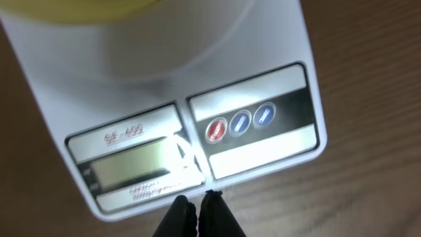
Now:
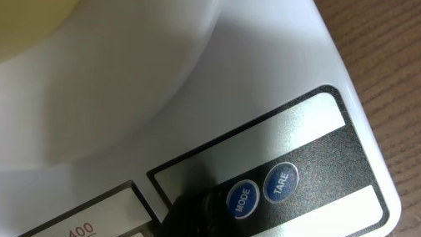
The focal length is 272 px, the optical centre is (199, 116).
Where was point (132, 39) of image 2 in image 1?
[198, 13]
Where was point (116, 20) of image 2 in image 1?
[192, 0]
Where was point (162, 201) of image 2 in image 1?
[191, 118]
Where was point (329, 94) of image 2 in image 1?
[300, 67]
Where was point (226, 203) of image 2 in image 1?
[229, 124]
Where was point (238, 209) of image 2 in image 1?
[236, 128]
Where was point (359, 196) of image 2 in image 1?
[305, 129]
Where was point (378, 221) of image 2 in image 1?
[312, 146]
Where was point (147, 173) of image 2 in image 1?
[186, 97]
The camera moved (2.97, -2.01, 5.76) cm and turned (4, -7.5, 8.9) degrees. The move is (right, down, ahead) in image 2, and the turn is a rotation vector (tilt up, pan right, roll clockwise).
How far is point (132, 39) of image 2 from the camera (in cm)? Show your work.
In image 1: (198, 13)
Lens distortion: small
Corrected for the turn = (198, 13) rotated by (-4, 7.5, -8.9) degrees = (219, 32)
Shift in x = 219 - 132 = 87 px
Pixels from centre = 219 - 199 = 20 px
Depth = (focal length · move right - pixels from centre · move ahead) / shift = (272 · 2.97 - 20 · 5.76) / 87 = (807.84 - 115.2) / 87 = 692.64 / 87 = 8.0 cm
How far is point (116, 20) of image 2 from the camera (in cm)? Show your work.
In image 1: (192, 0)
Lens distortion: small
Corrected for the turn = (192, 0) rotated by (-4, 7.5, -8.9) degrees = (211, 21)
Shift in x = 211 - 116 = 95 px
Pixels from centre = 211 - 199 = 12 px
Depth = (focal length · move right - pixels from centre · move ahead) / shift = (272 · 2.97 - 12 · 5.76) / 95 = (807.84 - 69.12) / 95 = 738.72 / 95 = 7.8 cm
